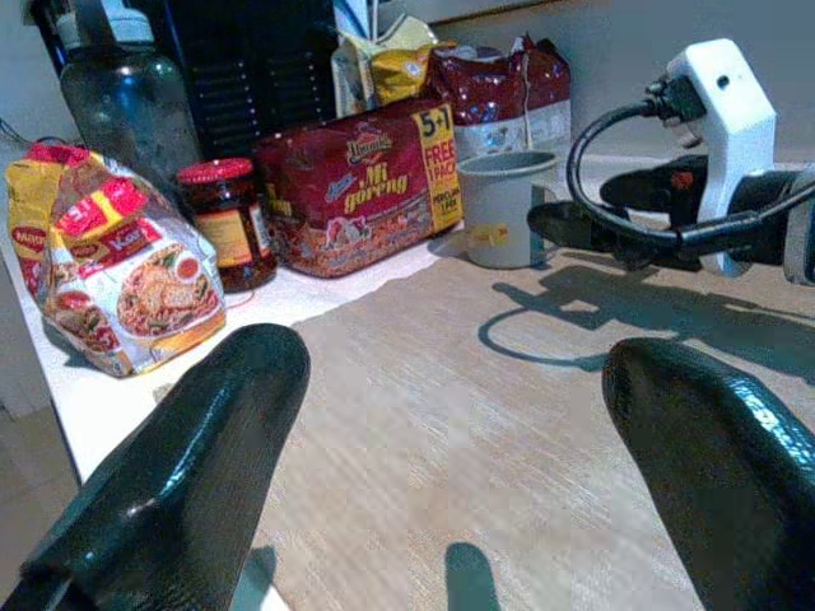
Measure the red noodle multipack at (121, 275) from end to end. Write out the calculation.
Real size: about 18.4 cm
Edges: (11, 165), (191, 345)
Apparent size = sqrt((191 - 11)^2 + (345 - 165)^2) = 255 px
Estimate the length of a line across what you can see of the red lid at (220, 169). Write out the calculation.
Real size: about 5.9 cm
Edges: (177, 177), (251, 164)
Apparent size = sqrt((251 - 177)^2 + (177 - 164)^2) = 75 px
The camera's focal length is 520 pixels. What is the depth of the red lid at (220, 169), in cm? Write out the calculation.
Distance = focal length * real size / apparent size = 520 * 5.9 / 75 = 40.9 cm
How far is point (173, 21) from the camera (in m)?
0.51
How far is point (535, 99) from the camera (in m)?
0.54
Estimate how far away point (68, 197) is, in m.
0.32
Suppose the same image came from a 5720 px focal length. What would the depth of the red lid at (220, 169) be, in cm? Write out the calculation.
Distance = focal length * real size / apparent size = 5720 * 5.9 / 75 = 450.0 cm
